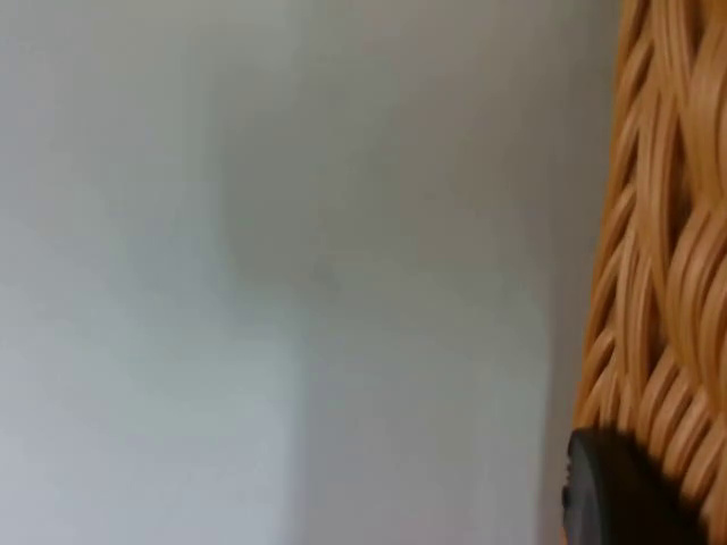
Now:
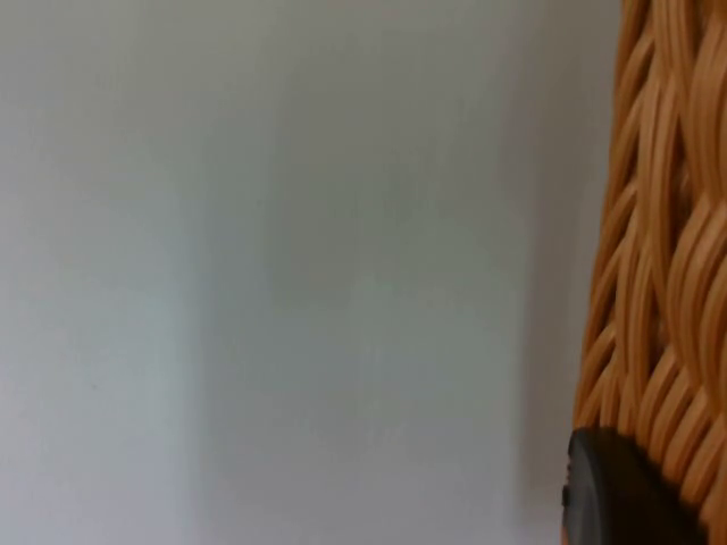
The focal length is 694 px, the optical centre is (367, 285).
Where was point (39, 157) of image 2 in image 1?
out of view
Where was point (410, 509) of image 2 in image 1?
out of view
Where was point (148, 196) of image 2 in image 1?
out of view
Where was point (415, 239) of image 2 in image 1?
out of view
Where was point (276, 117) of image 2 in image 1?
out of view
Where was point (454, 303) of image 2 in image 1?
out of view
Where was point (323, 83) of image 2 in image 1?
out of view
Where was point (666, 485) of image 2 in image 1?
on the gripper
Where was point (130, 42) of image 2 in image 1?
out of view
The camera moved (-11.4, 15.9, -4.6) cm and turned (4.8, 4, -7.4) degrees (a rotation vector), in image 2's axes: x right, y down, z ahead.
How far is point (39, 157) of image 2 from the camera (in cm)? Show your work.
Match in image 1: out of view, so can't triangulate
Depth ≈ 15.9 cm
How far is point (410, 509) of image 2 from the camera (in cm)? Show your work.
Match in image 1: out of view, so can't triangulate
Depth ≈ 21.9 cm
